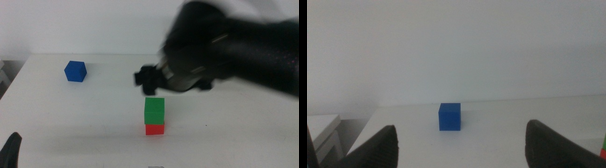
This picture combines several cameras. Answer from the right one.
<question>what depth is the spot at pixel x=512, y=152 at</question>
<answer>0.434 metres</answer>
<question>How far off is the blue cube at x=450, y=116 from whoever took this picture?</question>
<answer>0.501 metres</answer>
<question>closest to cam between the spot at pixel x=581, y=7 and the spot at pixel x=516, y=147?</question>
<answer>the spot at pixel x=516, y=147</answer>
<question>The spot at pixel x=415, y=149 is how far from the blue cube at x=450, y=116?</question>
<answer>0.107 metres</answer>
